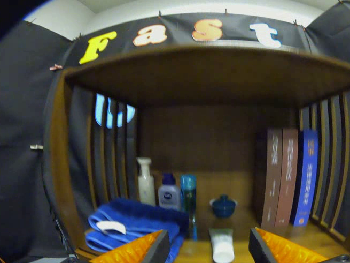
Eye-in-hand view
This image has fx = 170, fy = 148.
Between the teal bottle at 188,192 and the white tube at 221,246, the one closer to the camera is the white tube.
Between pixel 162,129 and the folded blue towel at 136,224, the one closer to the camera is the folded blue towel at 136,224.
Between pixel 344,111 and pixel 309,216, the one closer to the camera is pixel 344,111.
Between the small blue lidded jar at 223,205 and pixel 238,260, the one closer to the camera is pixel 238,260.
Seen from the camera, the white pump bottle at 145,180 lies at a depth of 44.4 cm.
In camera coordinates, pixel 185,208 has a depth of 40.3 cm.
